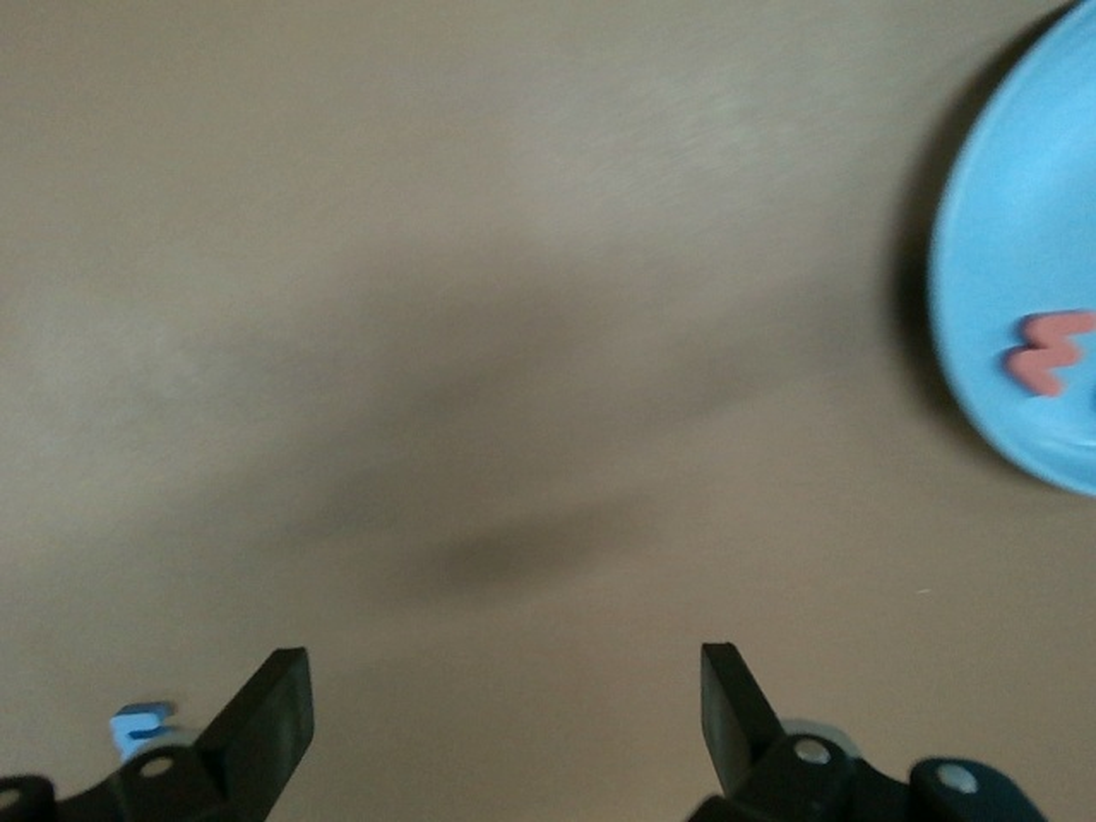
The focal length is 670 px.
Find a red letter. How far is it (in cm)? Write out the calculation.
Location: (1048, 350)
Endpoints: (1025, 387), (1065, 312)
Apparent span = √((1065 − 1025)² + (387 − 312)²) = 85 px
Actual span ≈ 3.2 cm
Depth = focal length × actual span / apparent span = 670 × 3.2 / 85 = 25.2 cm
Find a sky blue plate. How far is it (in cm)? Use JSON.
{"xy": [1030, 223], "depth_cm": 25.1}
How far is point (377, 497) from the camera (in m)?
0.292
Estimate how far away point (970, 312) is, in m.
0.253
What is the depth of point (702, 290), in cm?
26.6
